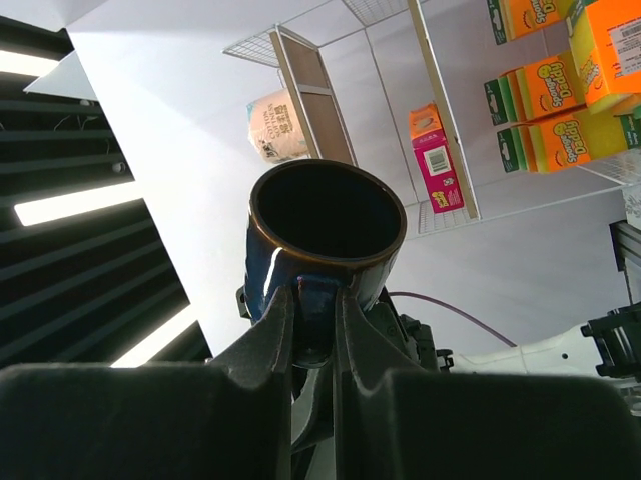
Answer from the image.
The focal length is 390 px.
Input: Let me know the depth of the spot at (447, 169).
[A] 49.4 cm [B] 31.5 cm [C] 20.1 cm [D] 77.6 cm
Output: [A] 49.4 cm
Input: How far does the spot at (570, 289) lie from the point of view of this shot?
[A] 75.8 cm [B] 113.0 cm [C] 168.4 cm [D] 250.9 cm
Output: [A] 75.8 cm
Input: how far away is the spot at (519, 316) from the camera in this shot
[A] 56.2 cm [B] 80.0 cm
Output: [B] 80.0 cm
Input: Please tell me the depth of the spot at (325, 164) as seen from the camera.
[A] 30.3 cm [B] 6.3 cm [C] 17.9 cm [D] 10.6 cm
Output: [C] 17.9 cm
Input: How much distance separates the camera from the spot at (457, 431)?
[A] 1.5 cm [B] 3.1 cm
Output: [B] 3.1 cm
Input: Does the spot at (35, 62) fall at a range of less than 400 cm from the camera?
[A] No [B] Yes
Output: [B] Yes
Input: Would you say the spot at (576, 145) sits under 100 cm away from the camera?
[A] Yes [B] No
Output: [A] Yes
